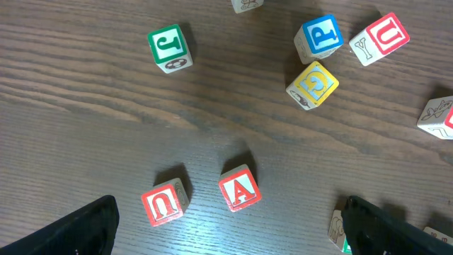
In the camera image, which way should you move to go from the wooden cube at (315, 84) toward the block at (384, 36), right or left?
right
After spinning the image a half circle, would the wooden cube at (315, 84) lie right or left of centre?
left
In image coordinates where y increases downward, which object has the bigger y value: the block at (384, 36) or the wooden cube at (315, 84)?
the wooden cube
